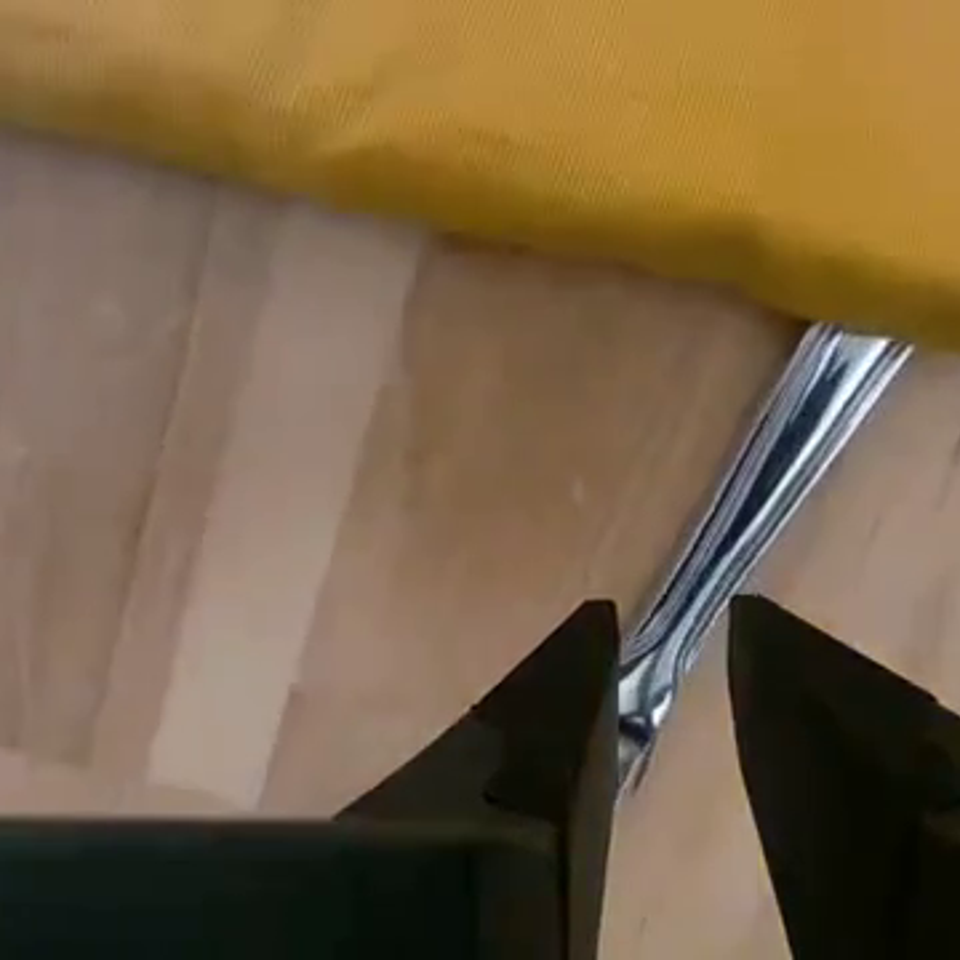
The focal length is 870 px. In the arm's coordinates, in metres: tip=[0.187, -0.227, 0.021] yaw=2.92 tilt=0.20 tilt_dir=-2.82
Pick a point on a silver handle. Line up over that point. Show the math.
Silver handle: at (761, 505)
Where the gripper would land: (618, 550)
Gap right in the image ≈ 0.022 m
Gap up in the image ≈ 0.008 m
Image right, in the arm's axes = (cos(yaw), sin(yaw)) = (cos(2.92), sin(2.92)) = (-0.976, 0.220)
Image up, in the arm's axes = (-sin(yaw), cos(yaw)) = (-0.220, -0.976)
Move = gap right * image right + gap up * image up = 0.022 * (-0.976, 0.220) + 0.008 * (-0.220, -0.976) = (-0.023, -0.003) m
Target = tip + move = (0.187, -0.227) + (-0.023, -0.003) = (0.164, -0.230) m
Length of the move = sqrt((-0.023)^2 + (-0.003)^2) = 0.023 m
Lined up to begin with (within 0.02 m)? 0.023 >= 0.02, so no
